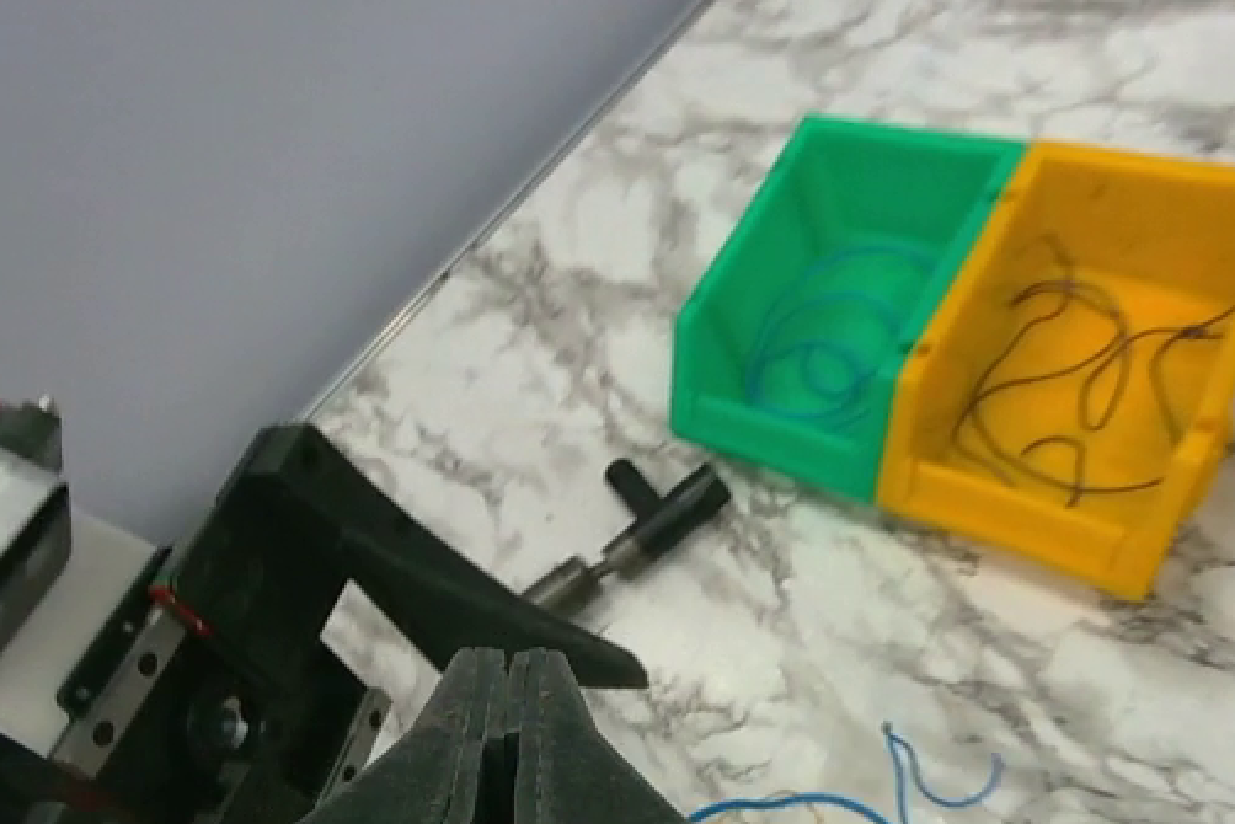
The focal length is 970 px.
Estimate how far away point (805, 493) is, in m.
0.511
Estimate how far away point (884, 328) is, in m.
0.530
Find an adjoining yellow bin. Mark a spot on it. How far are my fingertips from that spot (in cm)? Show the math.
Where the fingertips would meet: at (515, 669), depth ≈ 14.9 cm
Adjoining yellow bin: at (1059, 431), depth ≈ 46.3 cm
Forward = object depth - fingertip depth = 46.3 - 14.9 = 31.4 cm
Right of the fingertips ≈ 24.9 cm
Down from the fingertips ≈ -7.3 cm
Straight-line distance = √(forward² + right² + down²) = √(31.4² + 24.9² + (-7.3)²) = 40.7 cm
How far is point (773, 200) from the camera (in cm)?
50.6
